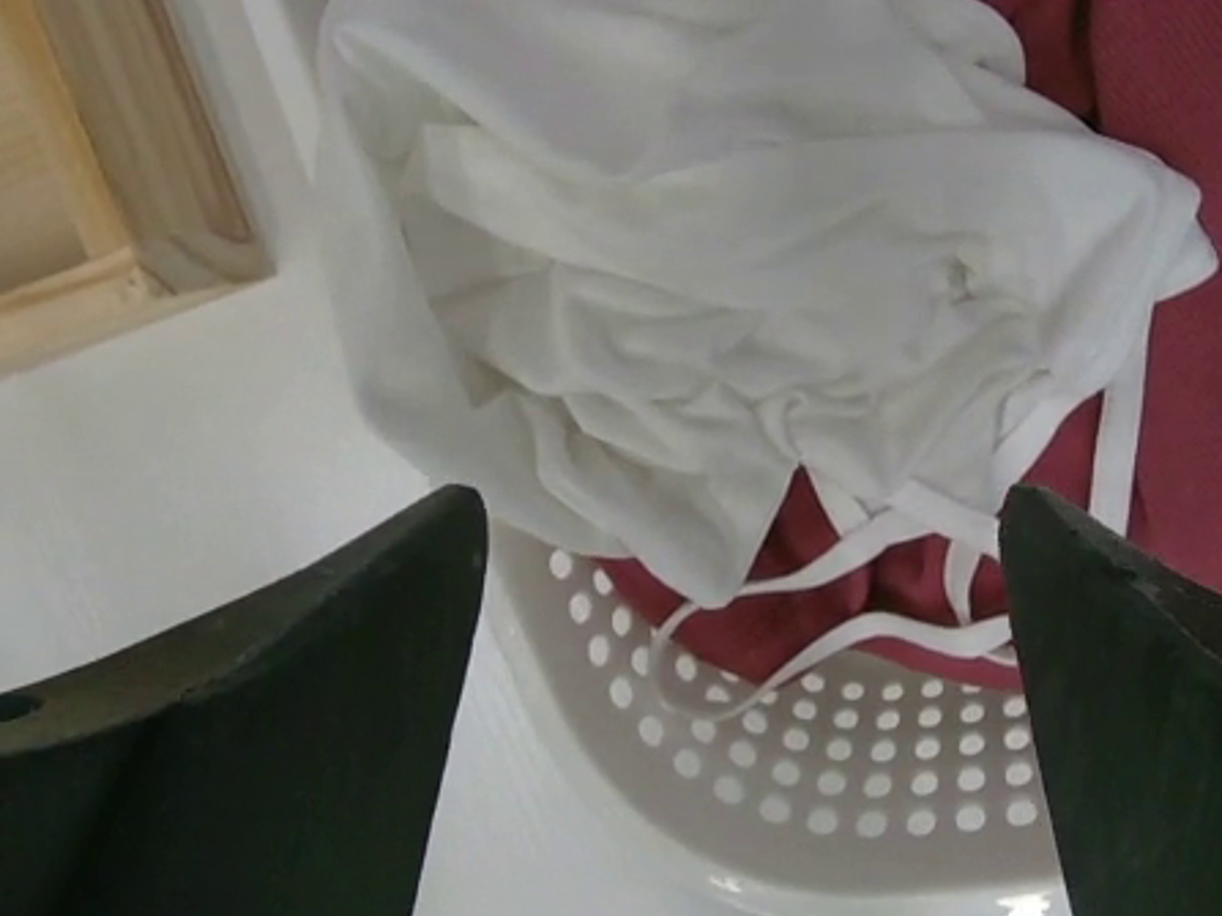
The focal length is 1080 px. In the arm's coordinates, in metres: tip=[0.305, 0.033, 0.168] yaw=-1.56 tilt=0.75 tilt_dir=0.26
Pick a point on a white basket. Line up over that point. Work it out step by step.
White basket: pixel (867, 802)
Where the gripper would land: (819, 407)
Error right in the picture ≈ 0.009 m
Error up in the picture ≈ -0.103 m
Picture right, in the arm's axes = (cos(yaw), sin(yaw)) = (cos(-1.56), sin(-1.56)) = (0.011, -1.000)
Picture up, in the arm's axes = (-sin(yaw), cos(yaw)) = (1.000, 0.011)
Move = error right × picture right + error up × picture up = 0.009 × (0.011, -1.000) + (-0.103) × (1.000, 0.011) = (-0.103, -0.010) m
New position = tip + move = (0.305, 0.033) + (-0.103, -0.010) = (0.202, 0.023) m
Distance to move = √((-0.103)² + (-0.010)²) = 0.103 m
Already lined up (within 0.02 m)? 0.103 ≥ 0.02, so no
